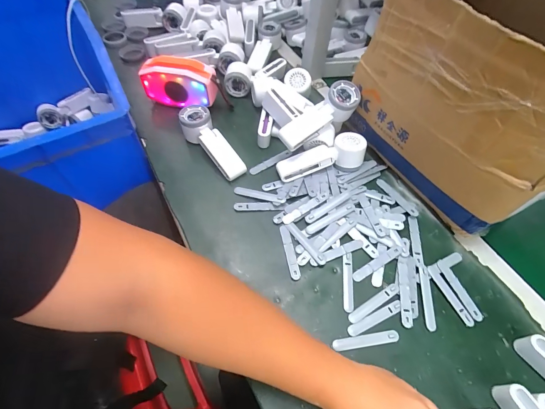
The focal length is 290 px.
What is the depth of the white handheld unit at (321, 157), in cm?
55.0
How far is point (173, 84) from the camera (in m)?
0.571
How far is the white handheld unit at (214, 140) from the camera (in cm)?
55.5
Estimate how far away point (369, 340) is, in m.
0.403
